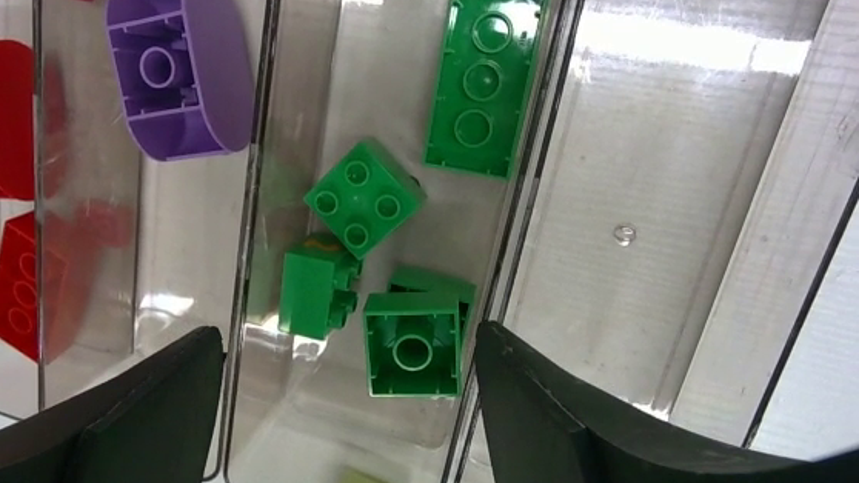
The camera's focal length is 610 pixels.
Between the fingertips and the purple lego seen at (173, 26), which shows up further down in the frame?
the fingertips

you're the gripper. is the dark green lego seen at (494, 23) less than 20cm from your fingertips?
yes

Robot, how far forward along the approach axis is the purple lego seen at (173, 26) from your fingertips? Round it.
4in

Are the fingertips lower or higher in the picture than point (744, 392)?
higher

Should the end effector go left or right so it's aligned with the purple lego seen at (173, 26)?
left

